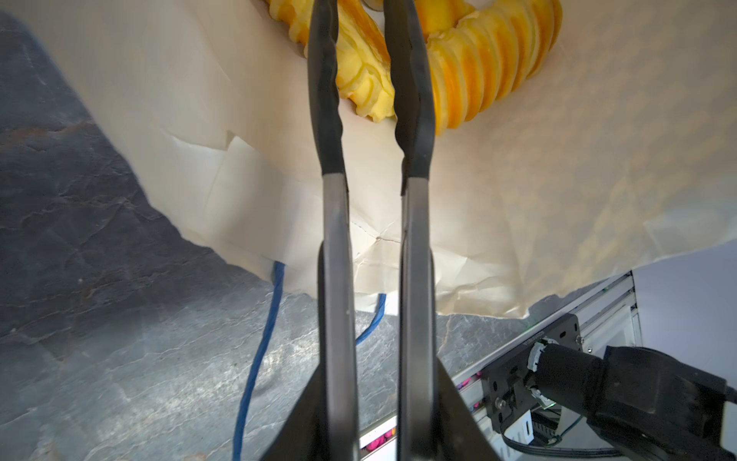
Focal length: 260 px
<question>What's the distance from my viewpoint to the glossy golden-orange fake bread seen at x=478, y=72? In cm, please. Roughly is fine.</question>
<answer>roughly 19 centimetres</answer>
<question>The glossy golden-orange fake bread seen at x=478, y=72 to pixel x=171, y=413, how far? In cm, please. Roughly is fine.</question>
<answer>roughly 30 centimetres</answer>
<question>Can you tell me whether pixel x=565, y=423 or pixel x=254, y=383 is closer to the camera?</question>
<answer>pixel x=254, y=383</answer>
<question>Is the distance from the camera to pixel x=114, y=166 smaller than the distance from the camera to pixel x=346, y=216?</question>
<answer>no</answer>
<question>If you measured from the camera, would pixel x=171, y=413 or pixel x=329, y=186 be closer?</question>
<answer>pixel x=329, y=186</answer>
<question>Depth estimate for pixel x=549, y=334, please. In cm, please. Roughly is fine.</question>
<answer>roughly 35 centimetres</answer>
